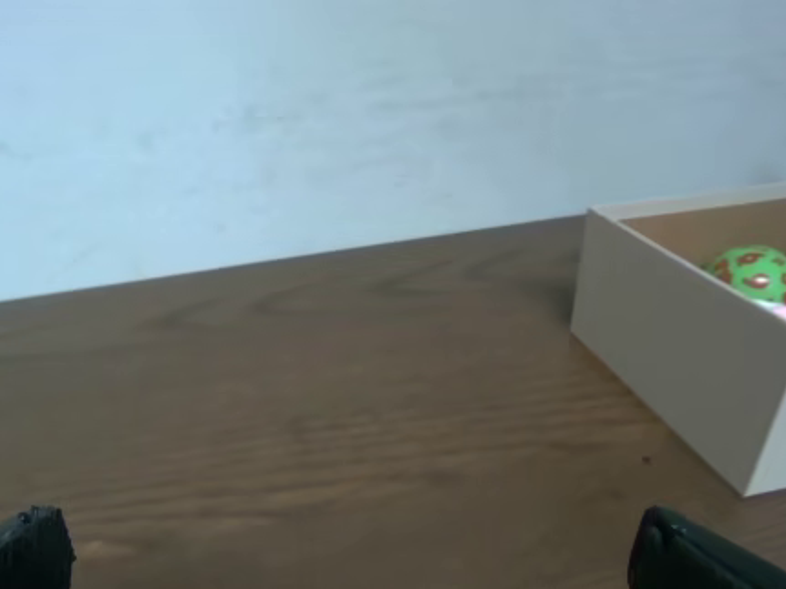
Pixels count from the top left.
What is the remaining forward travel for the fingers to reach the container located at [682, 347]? 22.8 cm
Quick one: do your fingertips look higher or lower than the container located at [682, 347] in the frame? lower
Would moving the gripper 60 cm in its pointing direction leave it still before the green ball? no
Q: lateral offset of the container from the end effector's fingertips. right 19.7 cm
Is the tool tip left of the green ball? yes
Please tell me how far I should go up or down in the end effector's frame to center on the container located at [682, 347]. down 8.5 cm
